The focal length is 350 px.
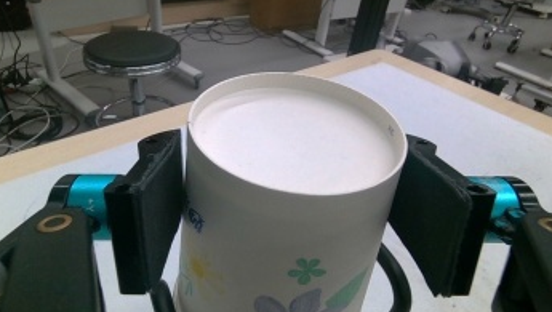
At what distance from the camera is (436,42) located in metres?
1.975

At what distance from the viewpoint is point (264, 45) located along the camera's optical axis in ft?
7.716

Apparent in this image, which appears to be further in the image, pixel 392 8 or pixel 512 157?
pixel 392 8

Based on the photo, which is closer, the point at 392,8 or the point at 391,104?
the point at 391,104

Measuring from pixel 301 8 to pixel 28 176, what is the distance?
251.5 cm

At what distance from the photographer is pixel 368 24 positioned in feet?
4.563

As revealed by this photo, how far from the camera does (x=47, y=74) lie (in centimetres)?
146.9

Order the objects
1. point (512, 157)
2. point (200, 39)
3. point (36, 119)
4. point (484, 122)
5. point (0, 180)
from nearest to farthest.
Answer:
1. point (0, 180)
2. point (512, 157)
3. point (484, 122)
4. point (36, 119)
5. point (200, 39)

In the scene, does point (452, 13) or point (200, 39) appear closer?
point (200, 39)

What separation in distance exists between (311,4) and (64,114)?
1.877m

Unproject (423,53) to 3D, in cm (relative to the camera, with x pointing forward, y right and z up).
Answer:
(193.3, 79.5, 55.7)

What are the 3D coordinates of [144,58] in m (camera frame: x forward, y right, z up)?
(1.046, -0.408, 0.303)

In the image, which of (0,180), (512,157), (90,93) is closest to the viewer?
(0,180)

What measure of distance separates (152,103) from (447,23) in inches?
115.08

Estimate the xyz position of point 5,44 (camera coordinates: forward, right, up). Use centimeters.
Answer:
(188.9, -157.3, 65.2)

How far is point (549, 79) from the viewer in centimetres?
229.4

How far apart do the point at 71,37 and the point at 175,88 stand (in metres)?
0.920

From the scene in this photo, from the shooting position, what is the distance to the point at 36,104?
144.4 cm

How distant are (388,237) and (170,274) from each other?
0.192m

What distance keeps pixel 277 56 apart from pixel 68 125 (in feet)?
4.339

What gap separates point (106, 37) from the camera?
1131 mm

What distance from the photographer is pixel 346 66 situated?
2.162 feet

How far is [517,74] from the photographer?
2371mm
